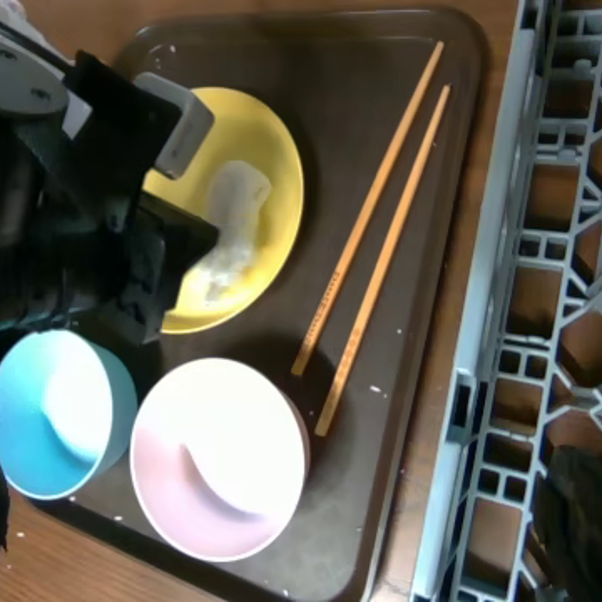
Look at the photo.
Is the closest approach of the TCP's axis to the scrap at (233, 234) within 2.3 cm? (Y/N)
N
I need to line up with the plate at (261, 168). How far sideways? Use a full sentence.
The left/right gap between the gripper fingers and the plate at (261, 168) measures 0.4 cm to the left.
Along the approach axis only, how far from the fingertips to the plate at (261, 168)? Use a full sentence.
Along where the gripper points, the separation between its tips and the plate at (261, 168) is 32.4 cm.
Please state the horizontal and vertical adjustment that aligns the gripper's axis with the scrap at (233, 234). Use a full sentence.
In the gripper's own frame, pointing the fingers straight at the scrap at (233, 234) calls for a shift of 2.4 cm to the left and 4.8 cm down.
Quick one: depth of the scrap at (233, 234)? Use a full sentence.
From the viewpoint of this photo, the scrap at (233, 234) is 38.5 cm away.
